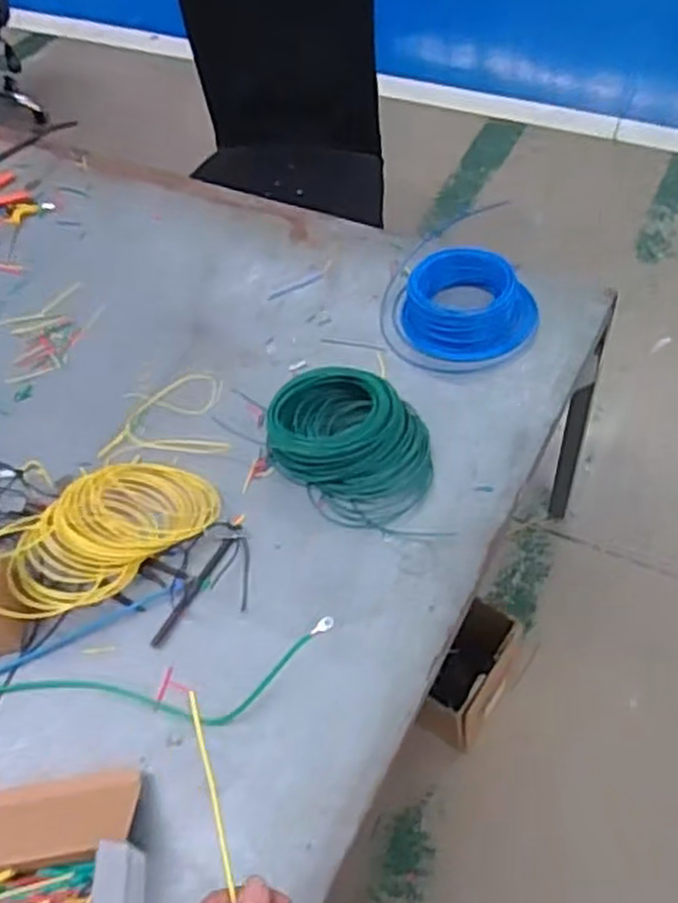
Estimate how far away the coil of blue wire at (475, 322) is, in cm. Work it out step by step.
Opposite edges: (394, 311), (539, 311)
True size ≈ 23.4 cm
Size in the image = 539 - 394 = 145 px
Focal length ≈ 780 px
Distance from the camera = focal length * true size / size in the image = 780 * 23.4 / 145 = 125.9 cm
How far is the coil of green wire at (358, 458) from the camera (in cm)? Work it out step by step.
Opposite edges: (265, 448), (431, 448)
True size ≈ 23.6 cm
Size in the image = 431 - 265 = 166 px
Distance from the camera = focal length * true size / size in the image = 780 * 23.6 / 166 = 110.9 cm
